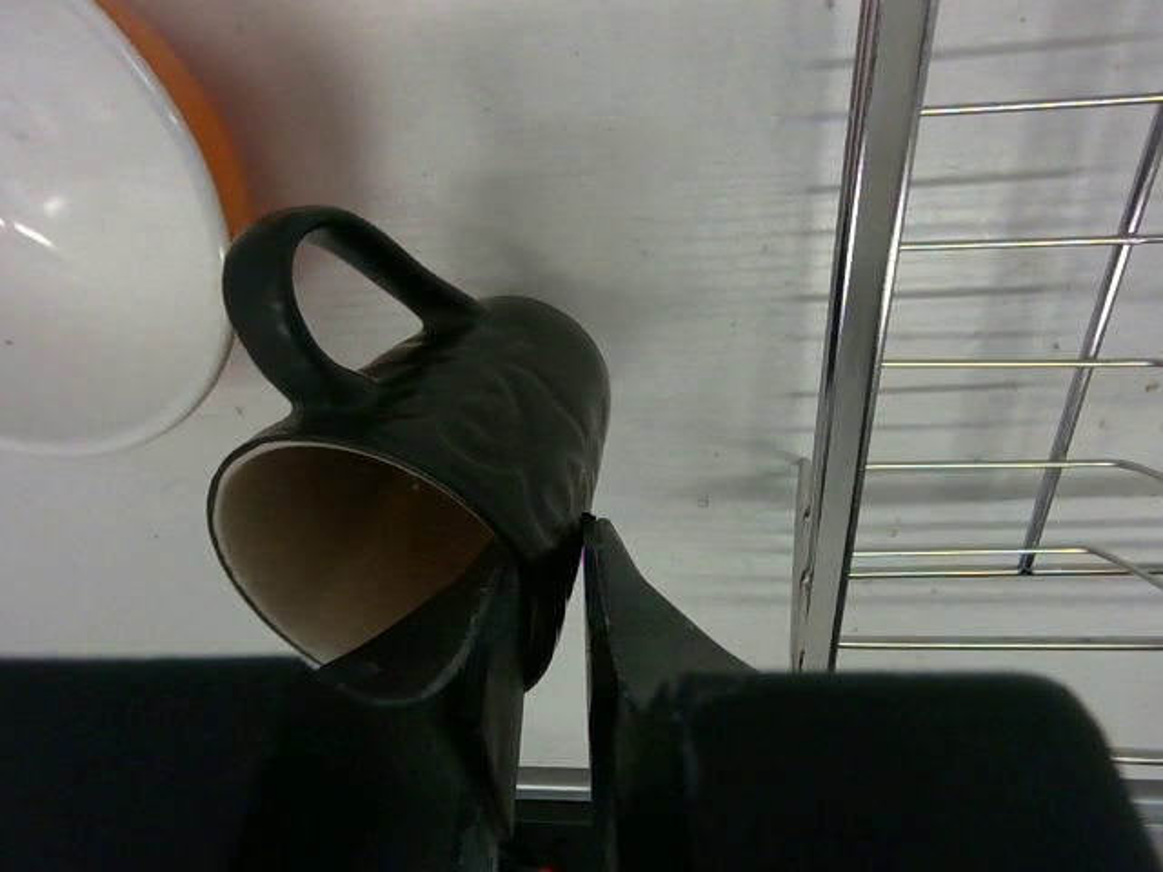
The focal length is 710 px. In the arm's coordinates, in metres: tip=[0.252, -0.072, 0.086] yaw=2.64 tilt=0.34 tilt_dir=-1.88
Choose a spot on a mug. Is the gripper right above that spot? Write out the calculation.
Mug: pixel (446, 453)
Where the gripper would land: (580, 395)
Gap right in the image ≈ -0.014 m
Gap up in the image ≈ 0.037 m (as if seen from straight overhead; perspective puts the point's pixel below the landing spot)
Image right, in the arm's axes = (cos(yaw), sin(yaw)) = (cos(2.64), sin(2.64)) = (-0.877, 0.481)
Image up, in the arm's axes = (-sin(yaw), cos(yaw)) = (-0.481, -0.877)
Move = gap right * image right + gap up * image up = -0.014 * (-0.877, 0.481) + 0.037 * (-0.481, -0.877) = (-0.006, -0.039) m
Target = tip + move = (0.252, -0.072) + (-0.006, -0.039) = (0.246, -0.111) m
Length of the move = sqrt((-0.006)^2 + (-0.039)^2) = 0.039 m
Lined up (within 0.02 m)? 0.039 >= 0.02, so no
